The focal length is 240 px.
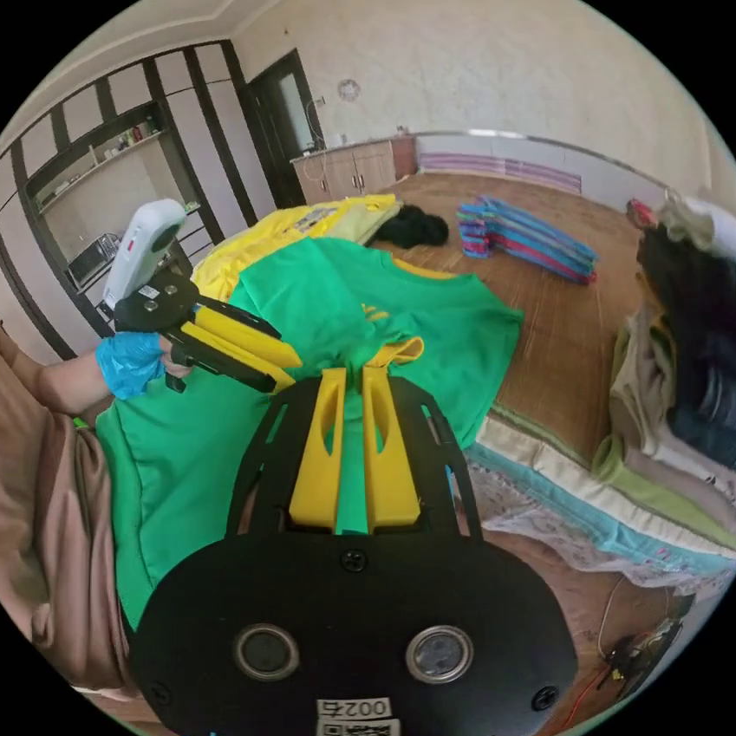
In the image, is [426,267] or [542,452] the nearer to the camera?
[542,452]

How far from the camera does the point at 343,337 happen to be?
388mm

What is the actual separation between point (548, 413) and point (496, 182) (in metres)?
1.935

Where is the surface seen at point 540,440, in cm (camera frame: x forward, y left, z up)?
(27.0, -23.2, -9.5)

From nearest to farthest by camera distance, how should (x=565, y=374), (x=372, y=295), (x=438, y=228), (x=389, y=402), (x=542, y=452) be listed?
(x=389, y=402), (x=542, y=452), (x=565, y=374), (x=372, y=295), (x=438, y=228)

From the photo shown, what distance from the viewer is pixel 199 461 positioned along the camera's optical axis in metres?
0.266

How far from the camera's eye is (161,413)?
314 mm

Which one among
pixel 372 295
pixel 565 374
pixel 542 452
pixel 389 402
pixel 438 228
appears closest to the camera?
pixel 389 402

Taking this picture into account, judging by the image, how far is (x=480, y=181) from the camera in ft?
4.534

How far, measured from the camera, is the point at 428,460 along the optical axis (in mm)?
74

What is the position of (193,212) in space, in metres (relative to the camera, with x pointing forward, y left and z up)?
(2.194, 2.164, 1.980)

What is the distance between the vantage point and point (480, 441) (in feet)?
0.939

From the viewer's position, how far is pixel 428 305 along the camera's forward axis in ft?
1.469

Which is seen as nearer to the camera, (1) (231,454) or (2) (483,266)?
(1) (231,454)

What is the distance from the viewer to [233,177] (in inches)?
89.92

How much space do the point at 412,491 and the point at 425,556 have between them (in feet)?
0.070

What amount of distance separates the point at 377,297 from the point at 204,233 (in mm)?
3308

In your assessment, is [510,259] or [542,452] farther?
[510,259]

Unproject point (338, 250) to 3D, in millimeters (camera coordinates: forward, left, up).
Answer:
(595, 75, 312)

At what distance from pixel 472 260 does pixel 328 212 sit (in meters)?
0.628

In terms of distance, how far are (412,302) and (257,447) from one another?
434mm

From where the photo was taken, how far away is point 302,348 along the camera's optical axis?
397 mm

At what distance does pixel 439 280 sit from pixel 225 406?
480mm
